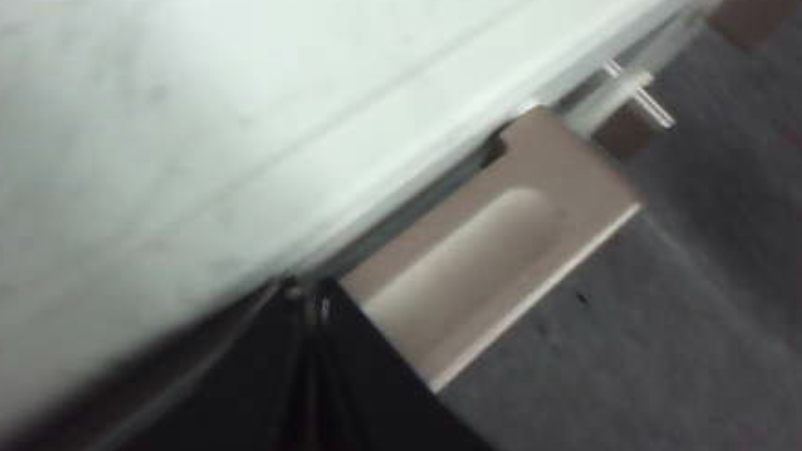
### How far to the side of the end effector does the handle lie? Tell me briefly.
That's 0.032 m right.

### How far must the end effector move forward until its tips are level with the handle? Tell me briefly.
0.006 m or so.

